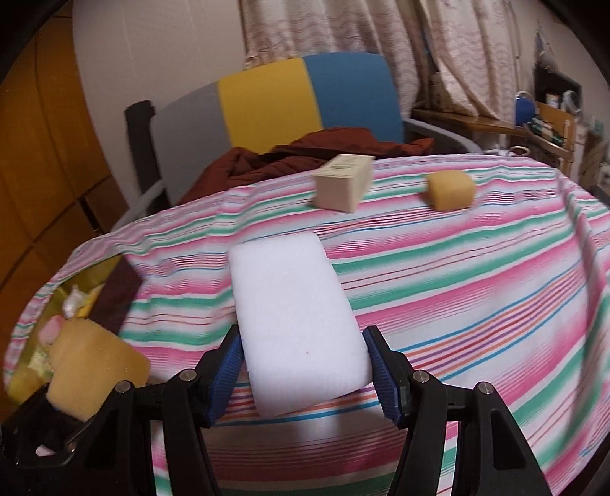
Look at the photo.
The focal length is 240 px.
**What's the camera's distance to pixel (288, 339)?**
9.9 cm

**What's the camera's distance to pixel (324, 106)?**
83.5 cm

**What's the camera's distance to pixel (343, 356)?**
9.4 cm

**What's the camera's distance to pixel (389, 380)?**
7.1 cm

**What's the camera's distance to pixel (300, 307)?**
11.0 cm

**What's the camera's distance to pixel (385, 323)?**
15.9 cm

